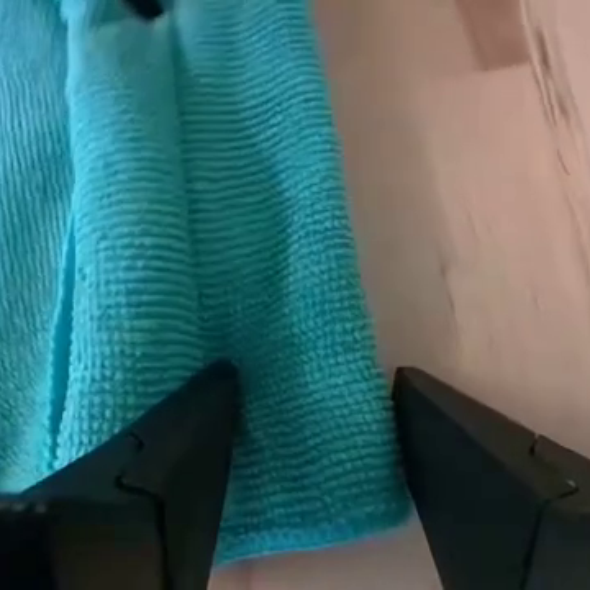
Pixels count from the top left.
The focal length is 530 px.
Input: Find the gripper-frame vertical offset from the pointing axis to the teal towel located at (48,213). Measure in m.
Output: 0.033m up
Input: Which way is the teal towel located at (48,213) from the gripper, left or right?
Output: Left
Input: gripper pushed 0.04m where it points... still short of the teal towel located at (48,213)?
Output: No
